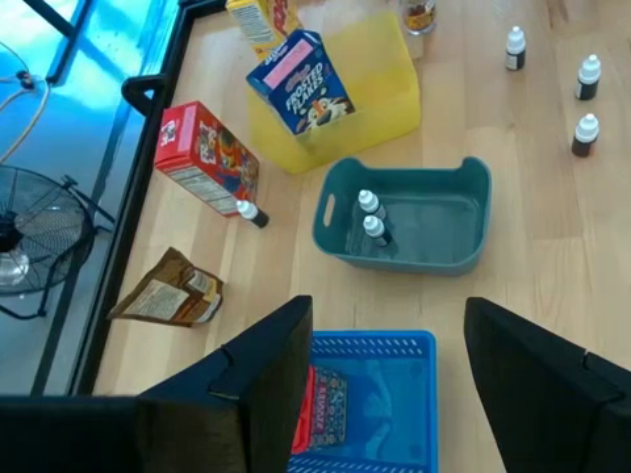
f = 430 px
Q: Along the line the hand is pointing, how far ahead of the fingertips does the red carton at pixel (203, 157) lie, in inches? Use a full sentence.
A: The approach depth from the fingertips to the red carton at pixel (203, 157) is about 13.0 inches.
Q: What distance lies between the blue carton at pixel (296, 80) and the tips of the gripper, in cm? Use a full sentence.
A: Distance from the claw tips to the blue carton at pixel (296, 80) is estimated at 34.7 centimetres.
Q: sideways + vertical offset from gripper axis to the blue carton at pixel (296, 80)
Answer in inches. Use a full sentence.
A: The sideways and vertical offset from the gripper's axis to the blue carton at pixel (296, 80) is 2.4 inches left and 2.4 inches up.
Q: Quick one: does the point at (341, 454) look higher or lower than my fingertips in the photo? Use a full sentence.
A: The point at (341, 454) is lower in the photo.
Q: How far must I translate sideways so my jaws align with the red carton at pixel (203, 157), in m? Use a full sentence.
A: Taken left-right from the claw, the red carton at pixel (203, 157) is located 0.156 metres left.
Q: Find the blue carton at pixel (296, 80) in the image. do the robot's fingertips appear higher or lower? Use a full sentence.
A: In the image, the robot's fingertips appear lower than the blue carton at pixel (296, 80).
